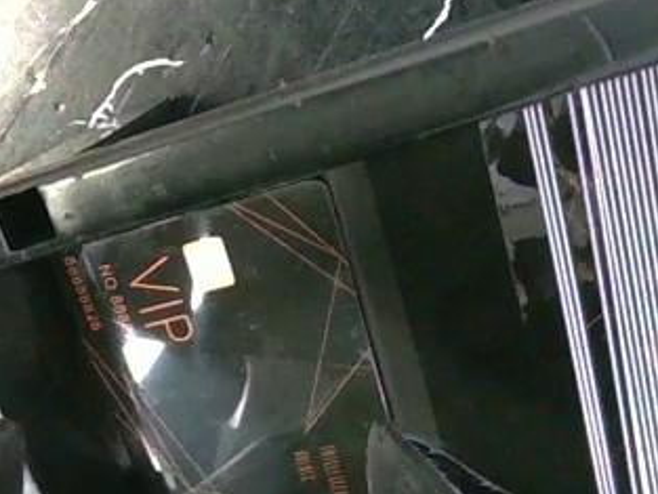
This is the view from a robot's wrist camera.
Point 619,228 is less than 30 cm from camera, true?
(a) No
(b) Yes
b
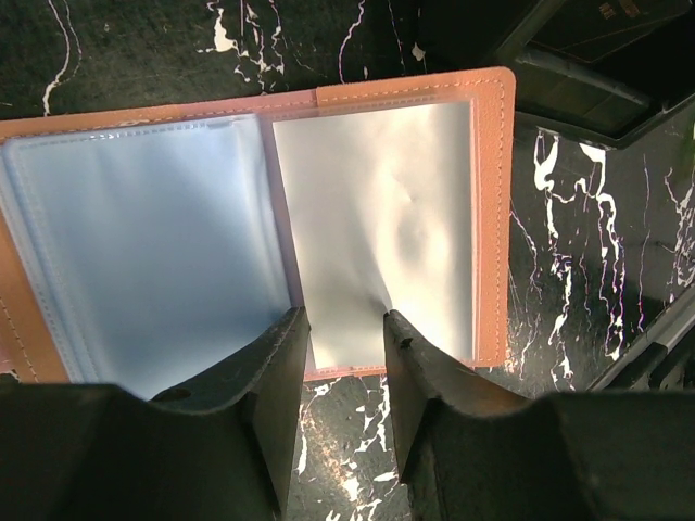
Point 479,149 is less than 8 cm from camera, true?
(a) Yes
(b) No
b
